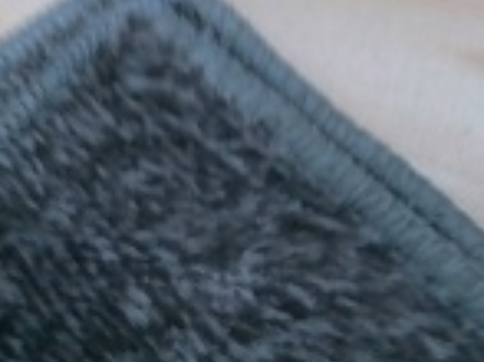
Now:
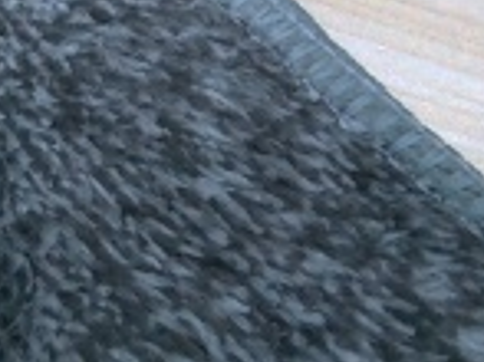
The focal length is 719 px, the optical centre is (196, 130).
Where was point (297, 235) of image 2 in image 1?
out of view
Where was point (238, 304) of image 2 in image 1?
out of view
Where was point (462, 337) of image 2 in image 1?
out of view
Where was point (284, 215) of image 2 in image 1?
out of view
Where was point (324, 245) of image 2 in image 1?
out of view
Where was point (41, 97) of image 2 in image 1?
out of view
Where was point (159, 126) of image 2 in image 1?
out of view
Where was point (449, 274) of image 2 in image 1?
out of view
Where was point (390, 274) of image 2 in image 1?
out of view
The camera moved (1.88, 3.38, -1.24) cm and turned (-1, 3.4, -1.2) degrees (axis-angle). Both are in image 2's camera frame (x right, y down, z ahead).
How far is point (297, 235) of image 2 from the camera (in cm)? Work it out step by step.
Match in image 1: out of view, so can't triangulate
Depth ≈ 8.3 cm
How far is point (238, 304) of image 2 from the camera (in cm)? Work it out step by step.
Match in image 1: out of view, so can't triangulate
Depth ≈ 8.0 cm
